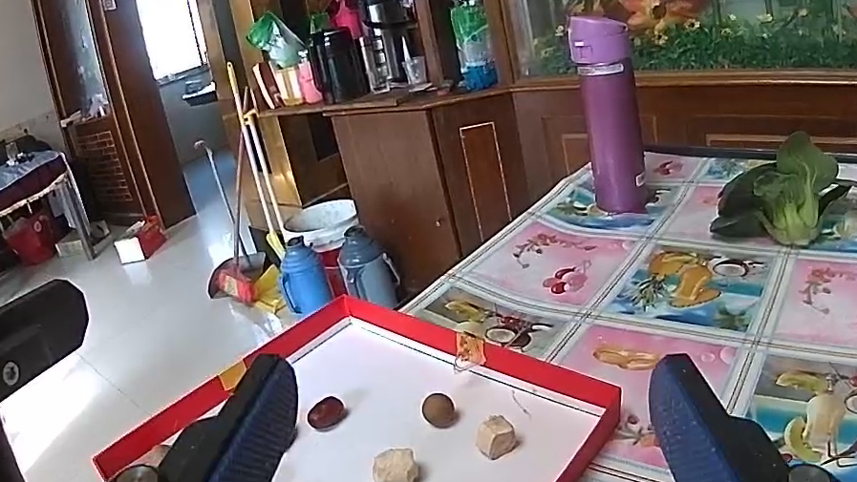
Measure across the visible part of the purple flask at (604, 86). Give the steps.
True size ≈ 22.1 cm
Edge pixels: (596, 17), (620, 212)
Size in pixels = sqrt((620 - 596)^2 + (212 - 17)^2) = 196 px
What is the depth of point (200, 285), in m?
2.542
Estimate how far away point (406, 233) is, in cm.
190.3
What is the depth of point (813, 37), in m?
1.220
